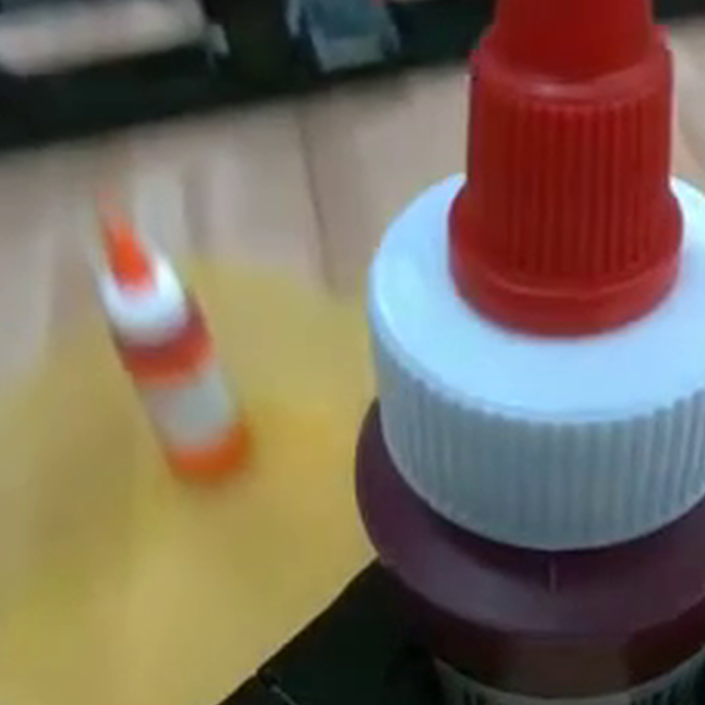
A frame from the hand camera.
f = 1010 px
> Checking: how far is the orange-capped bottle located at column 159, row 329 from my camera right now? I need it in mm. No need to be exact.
About 361mm from the camera.
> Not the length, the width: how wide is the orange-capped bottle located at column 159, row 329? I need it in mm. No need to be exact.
Just about 31mm.
